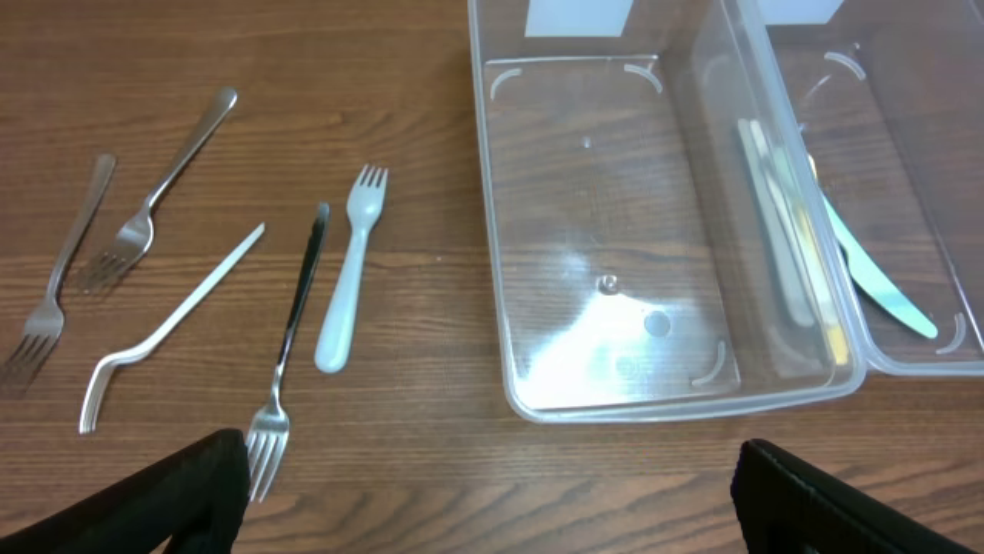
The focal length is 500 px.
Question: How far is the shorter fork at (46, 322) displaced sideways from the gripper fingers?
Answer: 12 in left

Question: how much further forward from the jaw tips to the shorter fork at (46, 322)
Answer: 8 in

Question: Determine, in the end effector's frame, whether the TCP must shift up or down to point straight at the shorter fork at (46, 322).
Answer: down

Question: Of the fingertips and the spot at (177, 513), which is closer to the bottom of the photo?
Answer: the spot at (177, 513)

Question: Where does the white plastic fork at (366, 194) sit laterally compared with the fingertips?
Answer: 4 in left

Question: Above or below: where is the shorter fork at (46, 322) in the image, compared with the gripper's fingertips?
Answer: above

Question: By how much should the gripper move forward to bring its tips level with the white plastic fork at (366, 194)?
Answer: 11 in

